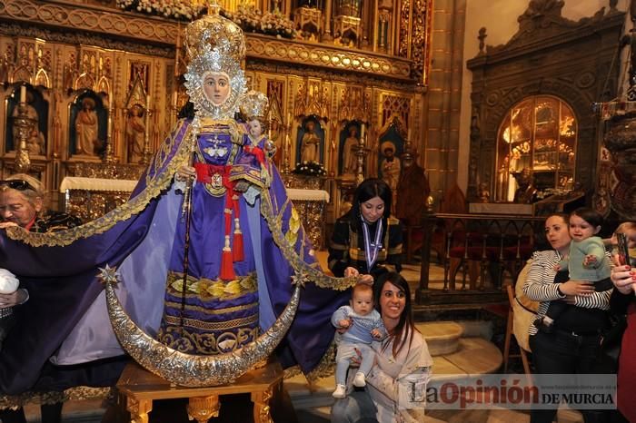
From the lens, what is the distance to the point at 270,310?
3385 millimetres

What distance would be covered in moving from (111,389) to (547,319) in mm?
2924

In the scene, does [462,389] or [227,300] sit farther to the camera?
[462,389]

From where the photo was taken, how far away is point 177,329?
9.48 feet

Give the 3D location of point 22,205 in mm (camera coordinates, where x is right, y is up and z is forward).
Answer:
(-1835, 37, 2873)

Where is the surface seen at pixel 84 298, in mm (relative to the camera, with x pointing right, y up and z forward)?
(-1429, -532, 2840)

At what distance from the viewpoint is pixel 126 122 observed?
9102 millimetres

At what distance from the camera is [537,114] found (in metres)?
9.88

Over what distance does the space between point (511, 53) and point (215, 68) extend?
9137mm

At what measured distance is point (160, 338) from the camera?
294 cm

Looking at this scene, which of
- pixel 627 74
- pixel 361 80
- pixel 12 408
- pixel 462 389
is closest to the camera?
pixel 12 408

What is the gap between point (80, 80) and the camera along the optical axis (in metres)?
8.70

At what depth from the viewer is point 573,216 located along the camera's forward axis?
9.62 ft

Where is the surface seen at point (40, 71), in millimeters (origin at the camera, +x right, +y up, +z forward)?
(-5080, 2569, 8477)

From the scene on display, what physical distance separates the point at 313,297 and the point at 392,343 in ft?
2.22

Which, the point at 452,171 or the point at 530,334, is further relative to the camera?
the point at 452,171

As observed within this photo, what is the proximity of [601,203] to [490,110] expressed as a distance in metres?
3.84

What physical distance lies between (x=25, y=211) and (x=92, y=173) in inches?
153

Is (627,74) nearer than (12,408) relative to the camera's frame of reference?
No

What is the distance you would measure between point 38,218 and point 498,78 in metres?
9.93

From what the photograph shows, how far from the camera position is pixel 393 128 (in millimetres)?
11109

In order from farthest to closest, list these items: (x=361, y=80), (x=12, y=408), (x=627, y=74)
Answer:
(x=361, y=80)
(x=627, y=74)
(x=12, y=408)

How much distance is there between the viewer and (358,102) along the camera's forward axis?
1056cm
